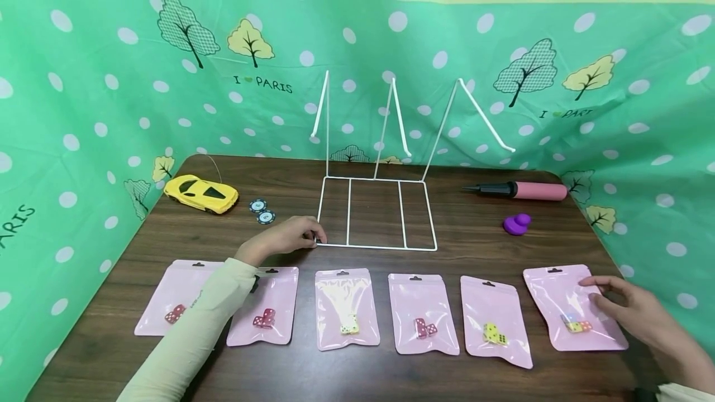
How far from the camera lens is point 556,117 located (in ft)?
1.70

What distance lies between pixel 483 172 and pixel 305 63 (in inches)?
20.69

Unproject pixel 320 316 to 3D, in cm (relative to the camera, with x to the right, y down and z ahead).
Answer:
(-4.8, 21.8, 44.4)

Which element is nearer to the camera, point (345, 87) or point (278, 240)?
point (278, 240)

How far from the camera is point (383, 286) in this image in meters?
0.48

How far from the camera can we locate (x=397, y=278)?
0.50 m

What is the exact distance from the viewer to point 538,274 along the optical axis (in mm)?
487

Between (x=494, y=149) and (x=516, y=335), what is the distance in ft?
1.36

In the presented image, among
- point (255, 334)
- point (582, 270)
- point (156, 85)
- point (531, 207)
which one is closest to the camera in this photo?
point (255, 334)

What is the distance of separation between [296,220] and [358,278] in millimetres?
168

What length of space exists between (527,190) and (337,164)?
1.530 ft

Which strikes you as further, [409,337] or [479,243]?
[479,243]

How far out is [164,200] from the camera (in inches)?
23.96

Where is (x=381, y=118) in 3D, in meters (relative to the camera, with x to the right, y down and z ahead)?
(0.073, -0.202, 0.571)

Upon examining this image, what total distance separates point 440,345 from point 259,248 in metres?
0.34

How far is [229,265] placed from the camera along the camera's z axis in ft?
1.33

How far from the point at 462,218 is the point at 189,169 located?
69.9cm

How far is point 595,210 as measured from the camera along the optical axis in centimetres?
58.8

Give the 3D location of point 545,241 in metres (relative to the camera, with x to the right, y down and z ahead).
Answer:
(0.427, 0.095, 0.564)

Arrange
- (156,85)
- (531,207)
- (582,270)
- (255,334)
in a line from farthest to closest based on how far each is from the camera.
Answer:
(531,207)
(156,85)
(582,270)
(255,334)

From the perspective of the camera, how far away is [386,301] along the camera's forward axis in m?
0.47

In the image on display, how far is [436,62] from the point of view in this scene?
0.41m
